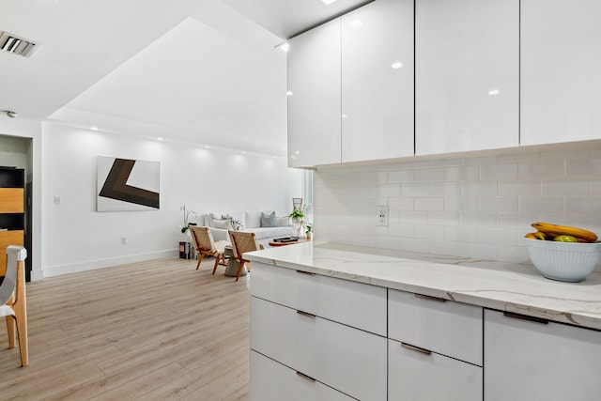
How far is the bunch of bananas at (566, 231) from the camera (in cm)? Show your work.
Edge pixels: (531, 226), (597, 236)
Actual size ≈ 25.3 cm
Size in pixels = √((597 - 531)² + (236 - 226)²) = 67 px
Focal length ≈ 300 px
Distance from the camera = focal length × actual size / size in pixels = 300 × 25.3 / 67 = 113.3 cm
